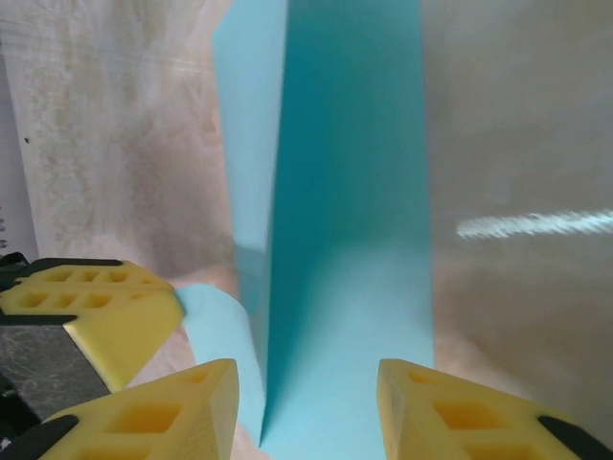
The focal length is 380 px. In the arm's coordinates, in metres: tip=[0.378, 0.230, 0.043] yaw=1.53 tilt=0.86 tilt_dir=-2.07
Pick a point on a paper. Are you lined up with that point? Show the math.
Paper: pixel (350, 192)
Spot straight below the gripper: (389, 338)
Error right in the picture ≈ -0.015 m
Error up in the picture ≈ 0.045 m
Picture right, in the arm's axes = (cos(yaw), sin(yaw)) = (cos(1.53), sin(1.53)) = (0.041, 0.999)
Picture up, in the arm's axes = (-sin(yaw), cos(yaw)) = (-0.999, 0.041)
Move = error right · picture right + error up · picture up = -0.015 · (0.041, 0.999) + 0.045 · (-0.999, 0.041) = (-0.046, -0.013) m
New position = tip + move = (0.378, 0.230) + (-0.046, -0.013) = (0.332, 0.217) m
Distance to move = √((-0.046)² + (-0.013)²) = 0.048 m
Lined up (within 0.02 m)? 0.048 ≥ 0.02, so no
